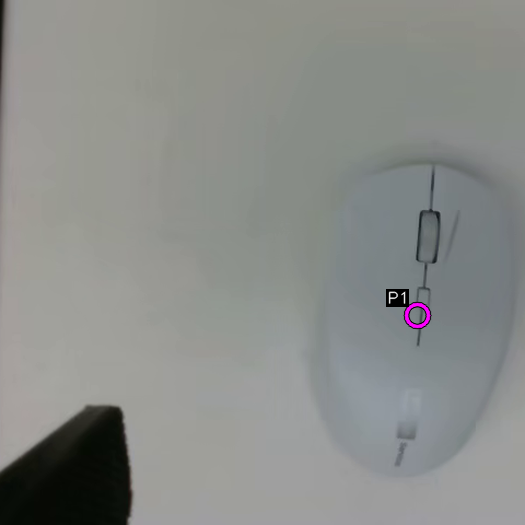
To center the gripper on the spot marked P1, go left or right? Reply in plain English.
The lateral correction needed for the spot marked P1 is to the right.
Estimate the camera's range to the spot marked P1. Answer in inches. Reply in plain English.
The spot marked P1 is at a depth of 8.6 inches.
